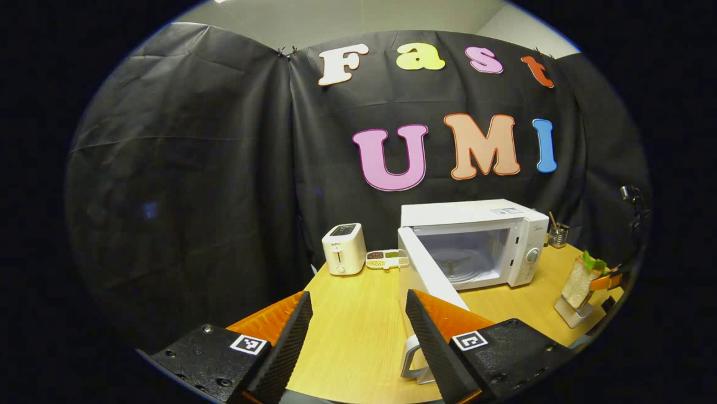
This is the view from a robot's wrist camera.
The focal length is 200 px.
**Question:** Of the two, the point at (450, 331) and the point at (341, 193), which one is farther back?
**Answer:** The point at (341, 193)

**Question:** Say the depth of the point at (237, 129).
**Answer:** 54.6cm

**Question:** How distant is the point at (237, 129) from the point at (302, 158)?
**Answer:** 34.4cm

